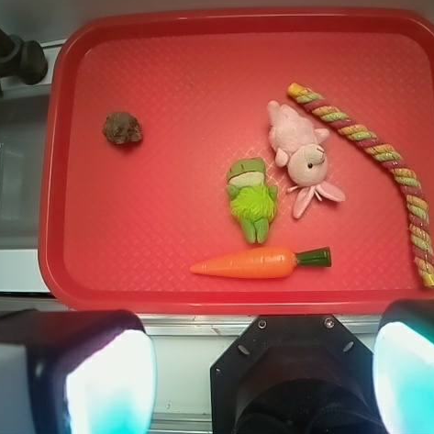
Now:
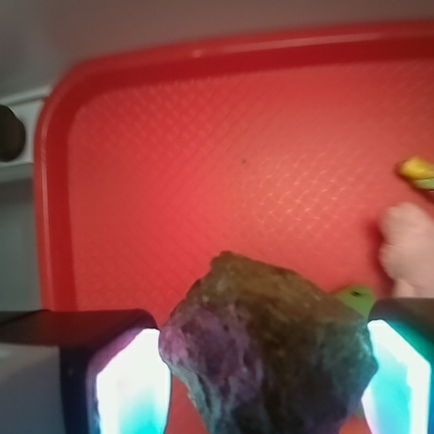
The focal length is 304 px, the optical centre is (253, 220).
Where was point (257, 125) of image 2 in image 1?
[201, 64]
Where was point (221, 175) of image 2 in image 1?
[176, 93]
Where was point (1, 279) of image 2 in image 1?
[13, 165]
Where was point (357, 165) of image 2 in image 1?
[261, 90]
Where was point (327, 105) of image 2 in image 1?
[244, 55]
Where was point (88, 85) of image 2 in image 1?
[96, 36]
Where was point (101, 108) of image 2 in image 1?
[103, 51]
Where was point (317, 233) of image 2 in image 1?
[234, 129]
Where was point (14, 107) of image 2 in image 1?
[43, 49]
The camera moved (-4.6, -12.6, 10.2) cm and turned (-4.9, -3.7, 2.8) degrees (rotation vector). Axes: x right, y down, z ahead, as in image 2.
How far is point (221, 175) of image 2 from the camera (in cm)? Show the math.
In image 1: (176, 93)
Lens distortion: small
Without the rotation = (176, 93) rotated by (4.9, 3.7, -2.8) degrees = (187, 67)
Disparity in y = 67 - 175 = -108 px
Pixels from centre = 67 - 220 = -153 px
Depth = (focal length · move down - pixels from centre · move ahead) / disparity = (304 · (-12.6) - (-153) · 10.2) / (-108) = (-3830.4 - (-1560.6)) / (-108) = -2269.8 / (-108) = 21.0 cm
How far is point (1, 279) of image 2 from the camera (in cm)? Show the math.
In image 1: (13, 165)
Lens distortion: too large to triangulate
Depth by eye ≈ 23.2 cm
